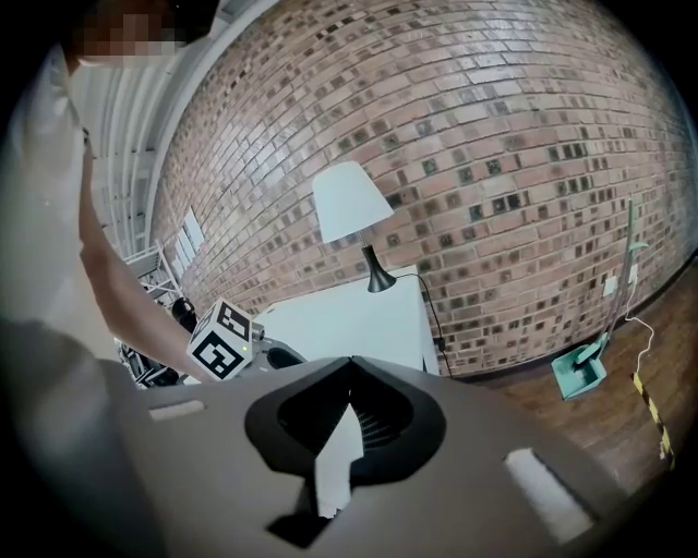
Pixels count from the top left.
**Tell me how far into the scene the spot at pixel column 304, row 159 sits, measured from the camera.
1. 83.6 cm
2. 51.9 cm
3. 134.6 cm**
2

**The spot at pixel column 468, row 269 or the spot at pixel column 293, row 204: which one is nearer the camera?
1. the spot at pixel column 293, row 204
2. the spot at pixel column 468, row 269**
2

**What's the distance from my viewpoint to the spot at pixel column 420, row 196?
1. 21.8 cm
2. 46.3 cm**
2

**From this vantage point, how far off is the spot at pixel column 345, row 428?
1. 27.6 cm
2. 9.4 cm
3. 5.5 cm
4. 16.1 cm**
4

